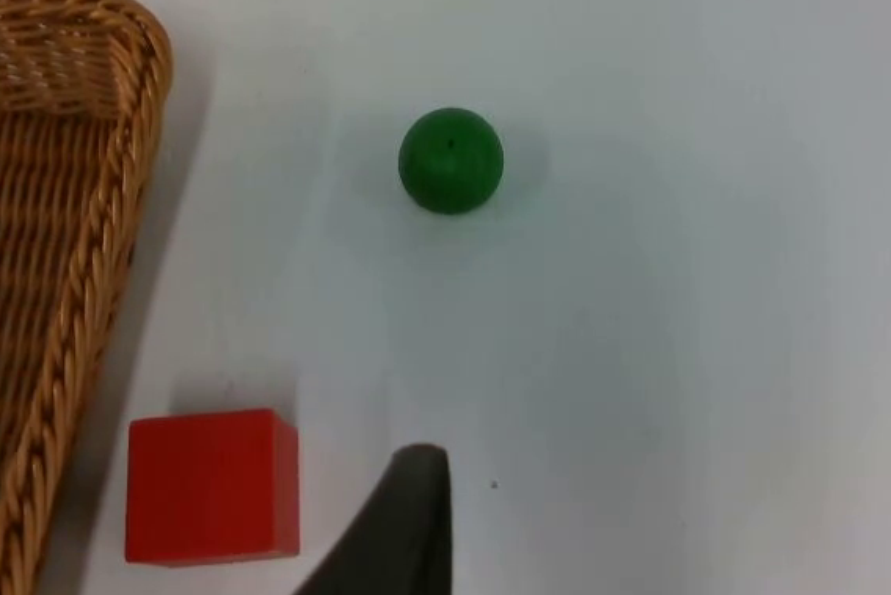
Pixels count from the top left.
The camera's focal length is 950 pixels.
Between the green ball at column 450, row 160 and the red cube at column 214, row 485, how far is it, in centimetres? Around 15.2 centimetres, point to point.
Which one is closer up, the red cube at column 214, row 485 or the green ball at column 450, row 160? The red cube.
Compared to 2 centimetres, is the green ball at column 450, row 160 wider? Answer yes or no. yes
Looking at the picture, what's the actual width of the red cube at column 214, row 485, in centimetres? Somewhere near 6.3 centimetres.
